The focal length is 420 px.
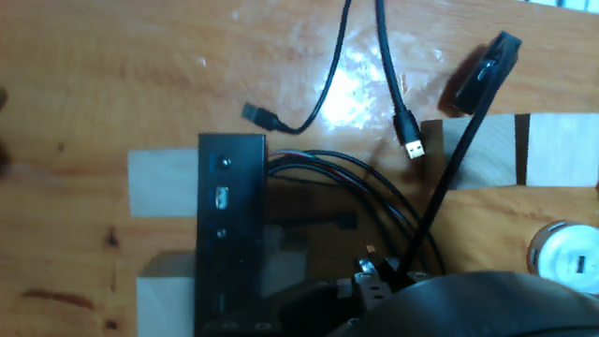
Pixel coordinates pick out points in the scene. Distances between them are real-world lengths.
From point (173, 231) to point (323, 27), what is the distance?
21.1 cm

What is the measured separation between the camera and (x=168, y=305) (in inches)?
12.24

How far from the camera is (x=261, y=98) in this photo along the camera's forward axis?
13.58 inches

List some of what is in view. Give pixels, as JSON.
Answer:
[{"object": "dock", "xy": [230, 233]}]

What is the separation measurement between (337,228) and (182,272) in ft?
0.425

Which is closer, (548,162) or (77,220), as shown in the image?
(548,162)

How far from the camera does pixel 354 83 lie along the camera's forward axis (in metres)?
0.341

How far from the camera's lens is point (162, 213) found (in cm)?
31.1

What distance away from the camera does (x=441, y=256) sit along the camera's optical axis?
0.362m

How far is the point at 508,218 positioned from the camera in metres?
0.357

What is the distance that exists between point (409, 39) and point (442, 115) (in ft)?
0.216

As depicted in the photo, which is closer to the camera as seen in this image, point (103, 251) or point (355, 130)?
point (355, 130)

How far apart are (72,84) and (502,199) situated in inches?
14.43

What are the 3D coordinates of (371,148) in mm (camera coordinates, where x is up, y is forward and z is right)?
(18, 349, 54)

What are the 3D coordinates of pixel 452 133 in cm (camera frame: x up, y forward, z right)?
(2.6, 29.8, 10.3)

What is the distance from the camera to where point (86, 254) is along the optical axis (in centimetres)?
37.1

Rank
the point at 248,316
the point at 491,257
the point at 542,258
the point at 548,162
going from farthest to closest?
the point at 491,257 → the point at 542,258 → the point at 548,162 → the point at 248,316

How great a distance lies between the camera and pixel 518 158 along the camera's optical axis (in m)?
0.299
